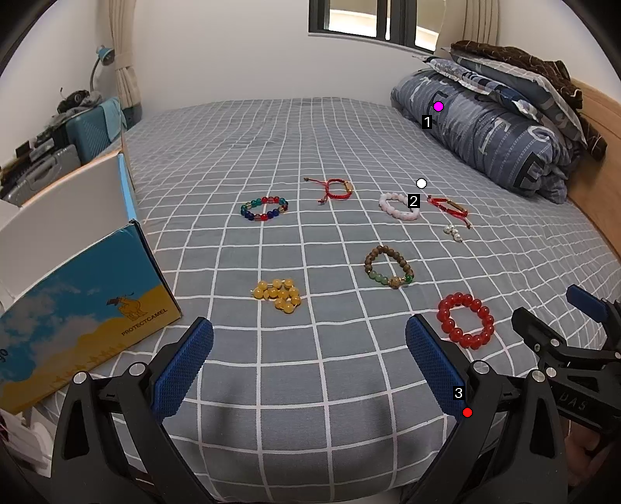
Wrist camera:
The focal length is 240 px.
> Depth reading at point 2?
46.0 cm
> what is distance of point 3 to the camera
4.5 cm
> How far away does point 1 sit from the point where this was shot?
69.1 cm
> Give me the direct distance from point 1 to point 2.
54.4 cm
